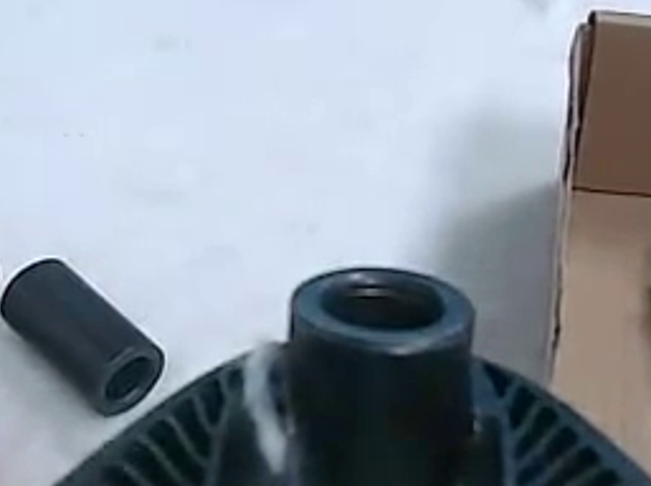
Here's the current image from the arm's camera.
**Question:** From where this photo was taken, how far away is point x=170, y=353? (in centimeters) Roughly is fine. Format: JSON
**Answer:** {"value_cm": 30}

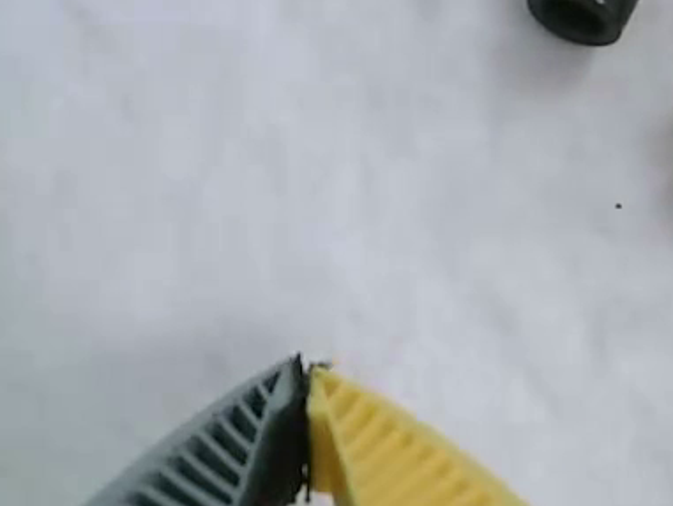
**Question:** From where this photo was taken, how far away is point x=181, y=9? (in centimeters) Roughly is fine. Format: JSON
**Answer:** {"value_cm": 16}

